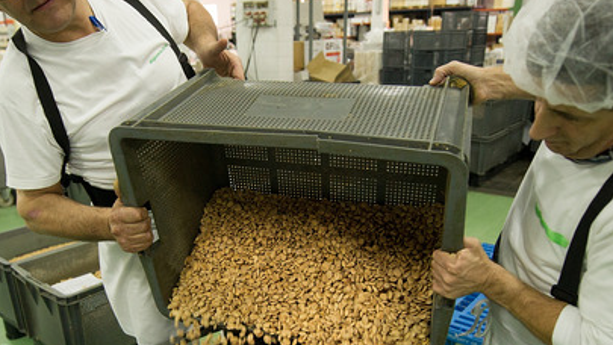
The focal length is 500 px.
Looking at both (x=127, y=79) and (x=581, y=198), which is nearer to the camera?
(x=581, y=198)

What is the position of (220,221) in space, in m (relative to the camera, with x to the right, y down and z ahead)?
(-0.24, 0.14, 1.37)

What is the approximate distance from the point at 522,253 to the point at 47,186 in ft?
3.85

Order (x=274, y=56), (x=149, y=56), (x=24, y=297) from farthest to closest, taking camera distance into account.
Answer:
(x=274, y=56), (x=24, y=297), (x=149, y=56)

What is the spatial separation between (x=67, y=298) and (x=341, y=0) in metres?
12.8

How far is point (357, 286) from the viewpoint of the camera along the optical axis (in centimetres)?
116

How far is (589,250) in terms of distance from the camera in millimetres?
958

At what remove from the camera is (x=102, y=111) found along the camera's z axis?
130 cm

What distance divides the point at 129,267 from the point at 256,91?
65cm

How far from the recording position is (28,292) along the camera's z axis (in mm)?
2166

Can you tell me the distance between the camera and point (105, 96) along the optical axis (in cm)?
132

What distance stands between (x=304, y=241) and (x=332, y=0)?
42.2 ft

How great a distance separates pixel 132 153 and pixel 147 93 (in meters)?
0.34

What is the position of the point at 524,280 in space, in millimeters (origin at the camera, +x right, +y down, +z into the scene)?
(484, 246, 1148)

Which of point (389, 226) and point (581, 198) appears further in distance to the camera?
point (389, 226)

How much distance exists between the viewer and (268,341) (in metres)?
1.13

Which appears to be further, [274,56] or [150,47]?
[274,56]

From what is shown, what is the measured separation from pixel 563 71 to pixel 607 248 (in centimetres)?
32

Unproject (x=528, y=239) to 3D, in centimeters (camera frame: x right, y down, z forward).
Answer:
(48, 15, 113)

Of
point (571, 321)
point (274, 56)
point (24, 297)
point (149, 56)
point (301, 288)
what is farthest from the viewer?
point (274, 56)

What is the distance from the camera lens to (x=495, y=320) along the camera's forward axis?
125 cm

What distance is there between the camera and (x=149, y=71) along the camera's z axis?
4.52ft

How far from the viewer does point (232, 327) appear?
1.17 metres
